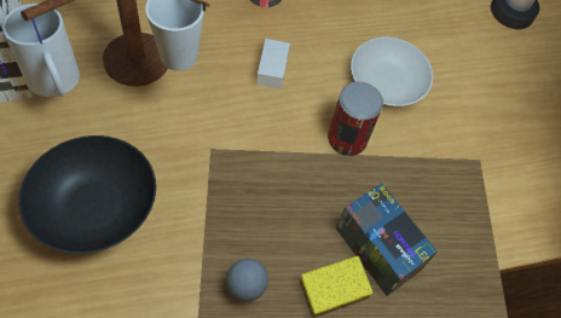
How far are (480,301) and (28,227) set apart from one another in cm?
62.7

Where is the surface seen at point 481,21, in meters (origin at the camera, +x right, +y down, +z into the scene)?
(0.386, -0.264, 1.166)

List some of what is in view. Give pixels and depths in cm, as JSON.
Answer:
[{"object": "bowl", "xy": [393, 70], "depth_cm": 108.8}]

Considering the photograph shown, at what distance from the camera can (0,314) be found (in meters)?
0.860

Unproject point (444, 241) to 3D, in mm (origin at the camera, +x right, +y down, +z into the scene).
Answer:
(249, 125, 951)

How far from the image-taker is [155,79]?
3.387ft

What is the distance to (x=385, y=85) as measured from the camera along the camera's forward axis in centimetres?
107.2

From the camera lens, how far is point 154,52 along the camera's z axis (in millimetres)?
1050

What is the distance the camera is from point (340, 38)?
3.661 ft

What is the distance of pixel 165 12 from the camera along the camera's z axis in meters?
0.825

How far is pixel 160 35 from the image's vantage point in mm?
787

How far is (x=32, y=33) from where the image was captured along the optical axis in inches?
36.32

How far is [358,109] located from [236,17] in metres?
0.338
